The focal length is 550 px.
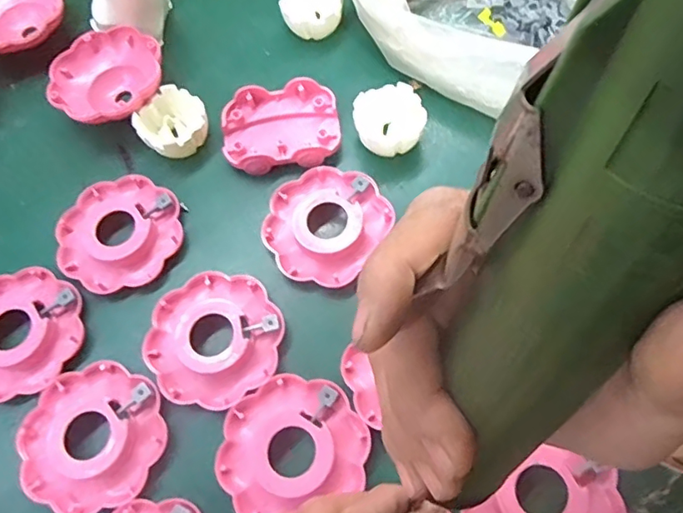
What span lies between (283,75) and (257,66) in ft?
0.072

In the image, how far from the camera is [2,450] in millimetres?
338

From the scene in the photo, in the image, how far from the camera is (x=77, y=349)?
1.152 ft

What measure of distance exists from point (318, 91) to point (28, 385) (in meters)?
0.276

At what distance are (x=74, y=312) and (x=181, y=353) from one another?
84 millimetres

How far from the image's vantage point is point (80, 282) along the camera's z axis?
0.366 meters

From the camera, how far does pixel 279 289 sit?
1.224 feet

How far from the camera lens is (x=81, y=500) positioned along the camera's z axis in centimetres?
31.9

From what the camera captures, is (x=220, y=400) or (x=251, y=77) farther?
(x=251, y=77)

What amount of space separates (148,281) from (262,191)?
0.102m

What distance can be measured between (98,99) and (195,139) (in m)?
0.092

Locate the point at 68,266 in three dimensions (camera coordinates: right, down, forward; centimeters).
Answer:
(-18.5, 0.7, 37.2)

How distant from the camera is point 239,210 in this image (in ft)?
1.302

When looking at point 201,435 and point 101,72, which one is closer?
point 201,435

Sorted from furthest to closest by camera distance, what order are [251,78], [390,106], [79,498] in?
[251,78] > [390,106] > [79,498]

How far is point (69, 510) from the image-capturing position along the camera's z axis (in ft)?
1.026

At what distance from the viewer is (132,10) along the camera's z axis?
0.413m

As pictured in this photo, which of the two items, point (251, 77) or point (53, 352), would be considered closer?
point (53, 352)

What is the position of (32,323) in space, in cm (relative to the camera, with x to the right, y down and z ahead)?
(-19.7, 4.3, 35.1)

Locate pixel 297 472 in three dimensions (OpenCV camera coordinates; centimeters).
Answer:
(-2.5, 12.1, 30.8)

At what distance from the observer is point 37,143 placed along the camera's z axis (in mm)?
415

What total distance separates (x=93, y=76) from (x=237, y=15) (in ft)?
0.416

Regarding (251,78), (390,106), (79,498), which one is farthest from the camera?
(251,78)
